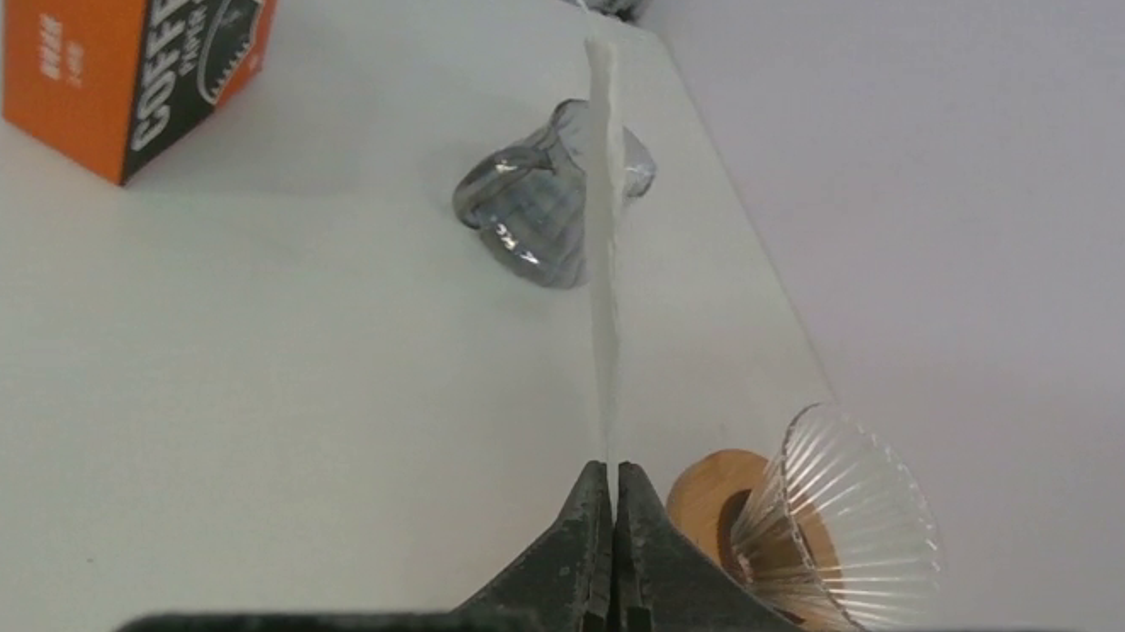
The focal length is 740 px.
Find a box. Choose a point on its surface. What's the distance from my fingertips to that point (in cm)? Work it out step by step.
Where the fingertips would meet: at (615, 477), depth ≈ 14.9 cm
Box: at (128, 58), depth ≈ 29.4 cm
Forward = object depth - fingertip depth = 29.4 - 14.9 = 14.5 cm
Right of the fingertips ≈ -19.9 cm
Down from the fingertips ≈ -15.3 cm
Straight-line distance = sqrt(forward^2 + right^2 + down^2) = sqrt(14.5^2 + (-19.9)^2 + (-15.3)^2) = 29.0 cm
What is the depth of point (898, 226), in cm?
63.4
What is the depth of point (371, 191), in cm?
45.1
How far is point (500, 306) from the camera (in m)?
0.476
